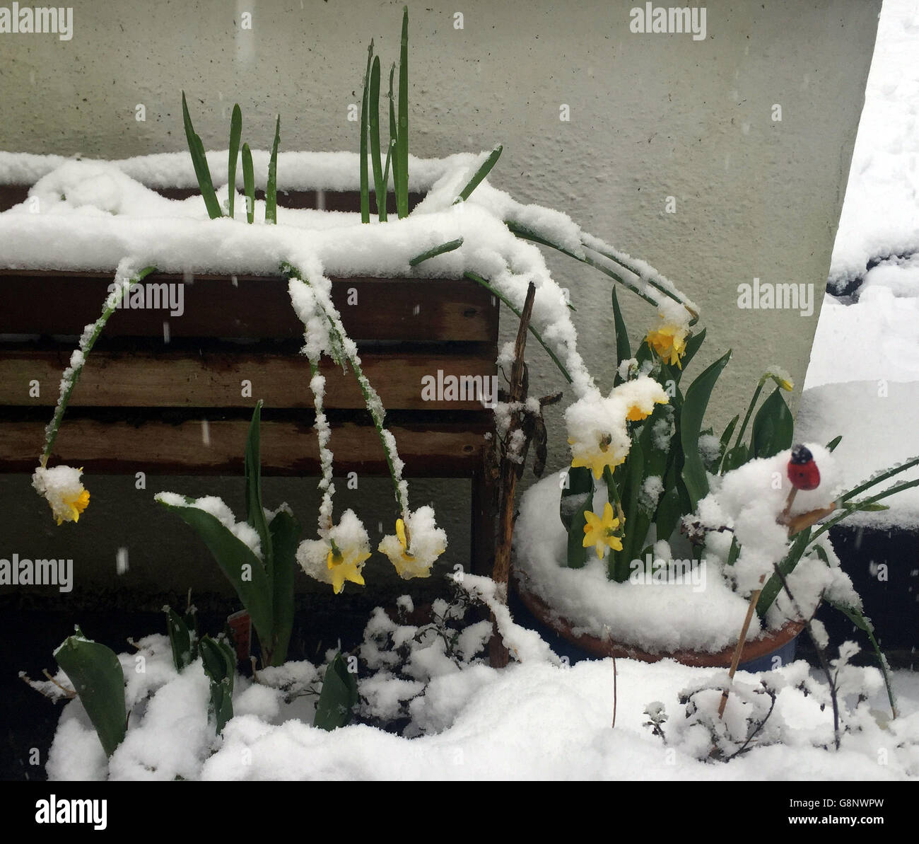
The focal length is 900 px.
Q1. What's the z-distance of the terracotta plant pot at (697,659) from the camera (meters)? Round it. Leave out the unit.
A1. 0.84

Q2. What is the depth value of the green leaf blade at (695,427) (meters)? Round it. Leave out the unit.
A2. 0.88

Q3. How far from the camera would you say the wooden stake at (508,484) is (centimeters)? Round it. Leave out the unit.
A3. 83

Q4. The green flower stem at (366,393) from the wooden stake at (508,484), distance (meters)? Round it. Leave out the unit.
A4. 0.17

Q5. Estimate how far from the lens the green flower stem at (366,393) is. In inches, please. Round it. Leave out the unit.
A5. 29

